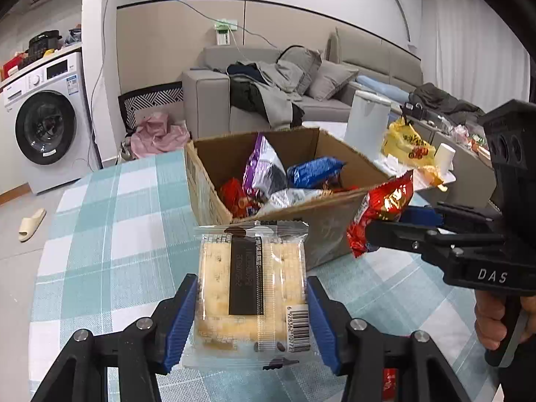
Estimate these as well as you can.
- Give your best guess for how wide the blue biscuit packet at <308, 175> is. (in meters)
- approx. 0.029m
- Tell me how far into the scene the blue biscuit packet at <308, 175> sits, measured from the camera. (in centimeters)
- approx. 24.8cm
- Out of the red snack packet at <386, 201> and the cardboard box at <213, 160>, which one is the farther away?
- the cardboard box
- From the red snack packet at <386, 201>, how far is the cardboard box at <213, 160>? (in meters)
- approx. 0.213m
